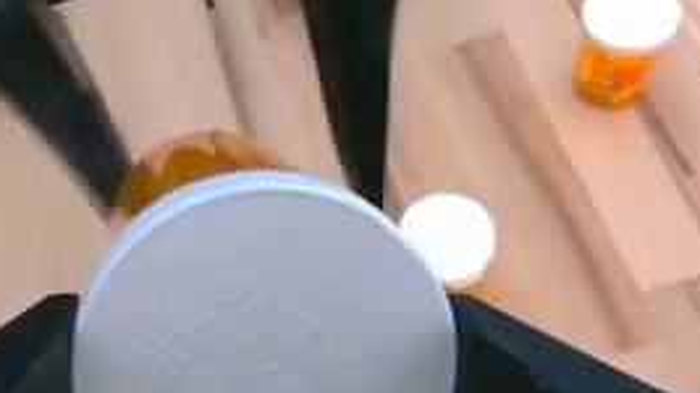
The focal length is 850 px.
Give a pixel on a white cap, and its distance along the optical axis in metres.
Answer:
[263, 357], 0.096 metres

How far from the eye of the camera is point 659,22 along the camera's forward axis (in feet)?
1.487

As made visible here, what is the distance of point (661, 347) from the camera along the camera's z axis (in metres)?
0.452

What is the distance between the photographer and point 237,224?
93 millimetres

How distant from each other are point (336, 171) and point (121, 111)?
0.434 ft

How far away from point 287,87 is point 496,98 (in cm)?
12.5

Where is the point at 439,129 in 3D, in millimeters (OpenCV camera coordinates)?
(49, -39, 516)

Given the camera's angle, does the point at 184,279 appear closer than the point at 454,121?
Yes

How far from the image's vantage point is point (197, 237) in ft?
0.304

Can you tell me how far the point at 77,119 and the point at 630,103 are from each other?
393 millimetres

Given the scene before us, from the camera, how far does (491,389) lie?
9.4cm

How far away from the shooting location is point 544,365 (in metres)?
0.088

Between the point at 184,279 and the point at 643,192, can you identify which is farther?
the point at 643,192

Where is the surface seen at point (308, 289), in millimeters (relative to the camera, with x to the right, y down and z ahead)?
(-5, 10, 95)

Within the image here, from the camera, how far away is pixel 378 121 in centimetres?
19.6

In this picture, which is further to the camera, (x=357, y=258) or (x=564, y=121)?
(x=564, y=121)

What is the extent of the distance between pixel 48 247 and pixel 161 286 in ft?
1.450

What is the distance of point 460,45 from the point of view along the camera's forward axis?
21.18 inches
